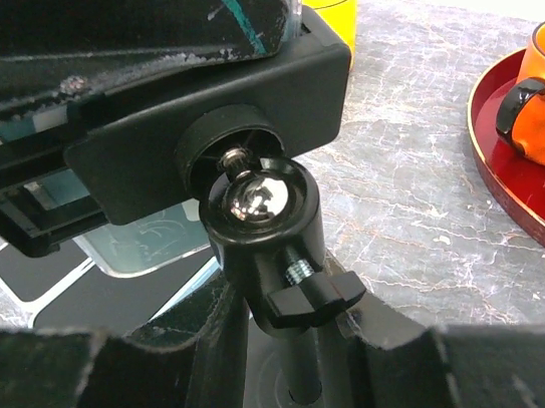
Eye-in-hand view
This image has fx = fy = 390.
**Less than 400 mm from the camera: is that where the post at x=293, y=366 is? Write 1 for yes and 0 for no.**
1

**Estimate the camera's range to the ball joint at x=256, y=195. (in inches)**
Around 3.4 in

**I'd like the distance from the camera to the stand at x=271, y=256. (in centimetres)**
Around 8.4 cm

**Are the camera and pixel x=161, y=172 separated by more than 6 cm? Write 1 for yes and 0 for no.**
1

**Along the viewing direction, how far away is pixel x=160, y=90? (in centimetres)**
Around 8.6 cm

